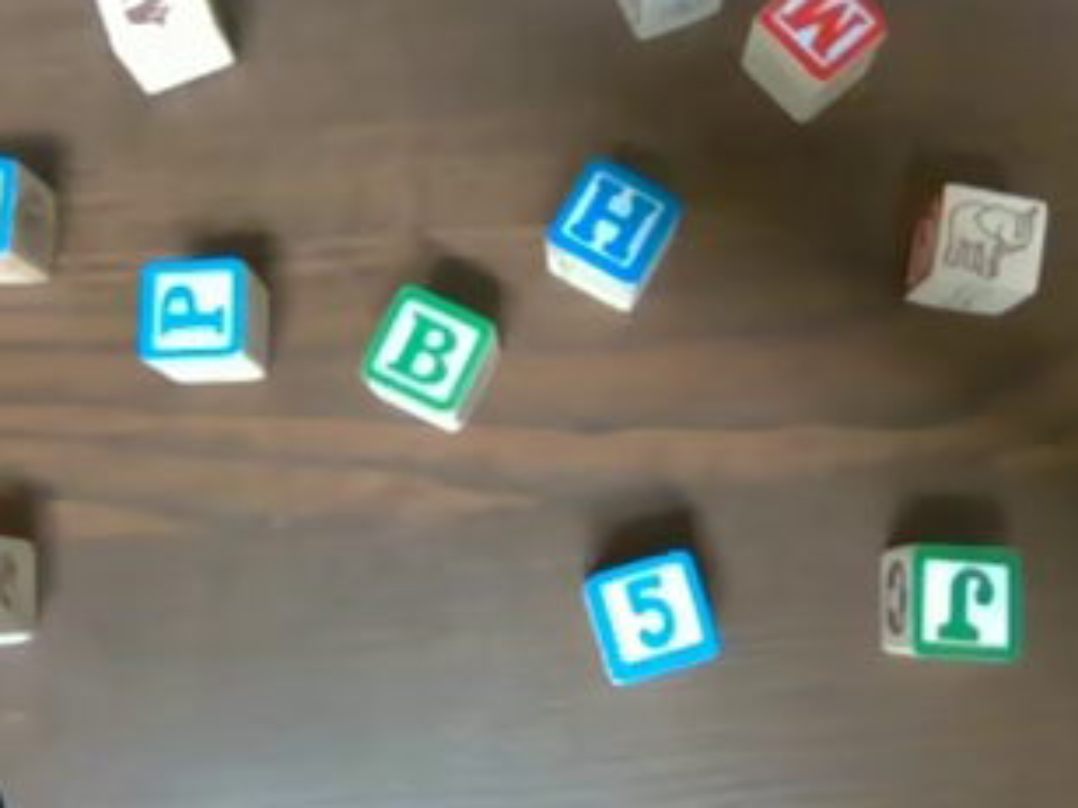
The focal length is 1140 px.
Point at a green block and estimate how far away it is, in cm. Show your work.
Position in the image: (950, 582)
Endpoints: (953, 547), (953, 659)
Apparent size = 659 − 547 = 112 px
Physical size ≈ 3.0 cm
Depth = focal length × physical size ÷ apparent size = 1140 × 3.0 ÷ 112 = 30.5 cm
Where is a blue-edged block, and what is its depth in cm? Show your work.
Position in the image: (645, 596)
Endpoints: (595, 635), (709, 600)
Apparent size = √((709 − 595)² + (635 − 600)²) = 119 px
Physical size ≈ 3.2 cm
Depth = focal length × physical size ÷ apparent size = 1140 × 3.2 ÷ 119 = 30.7 cm
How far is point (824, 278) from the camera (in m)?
0.360
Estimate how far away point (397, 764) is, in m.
0.332
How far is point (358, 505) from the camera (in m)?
0.347
